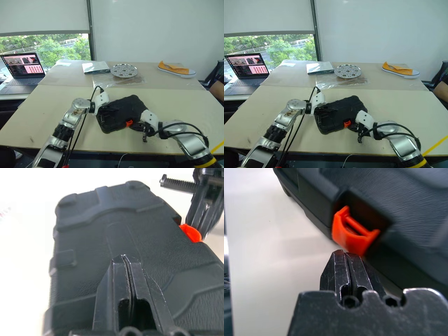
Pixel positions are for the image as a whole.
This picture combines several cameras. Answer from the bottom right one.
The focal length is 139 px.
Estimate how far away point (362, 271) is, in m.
0.069
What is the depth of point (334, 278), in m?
0.065
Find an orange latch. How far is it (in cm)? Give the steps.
Position in the image: (352, 234)
Opposite edges: (340, 245), (358, 222)
Size in pixels = sqrt((358 - 340)^2 + (245 - 222)^2) = 29 px
Real size ≈ 2.0 cm
Distance = focal length * real size / size in pixels = 139 * 2.0 / 29 = 9.6 cm
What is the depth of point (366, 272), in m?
0.069
